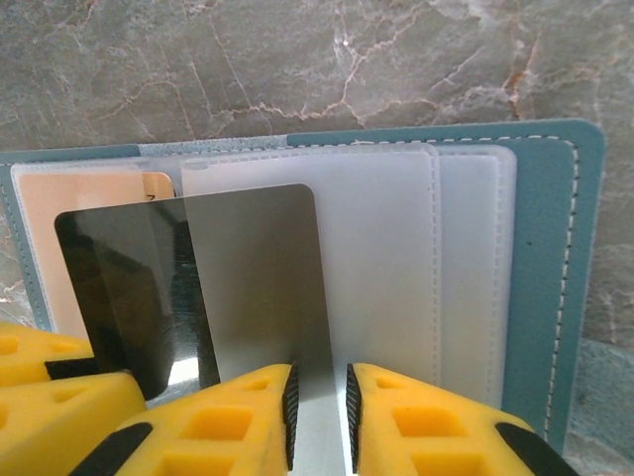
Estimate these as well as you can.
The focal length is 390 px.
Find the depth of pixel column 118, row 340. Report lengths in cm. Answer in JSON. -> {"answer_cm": 9.7}
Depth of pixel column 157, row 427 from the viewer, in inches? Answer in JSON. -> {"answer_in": 2.4}
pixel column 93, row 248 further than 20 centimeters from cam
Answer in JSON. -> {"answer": false}
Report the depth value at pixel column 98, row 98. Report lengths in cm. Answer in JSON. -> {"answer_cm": 10.5}
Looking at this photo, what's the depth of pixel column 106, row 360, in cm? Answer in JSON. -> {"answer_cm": 9.4}
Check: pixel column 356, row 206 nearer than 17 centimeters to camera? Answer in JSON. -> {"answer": true}
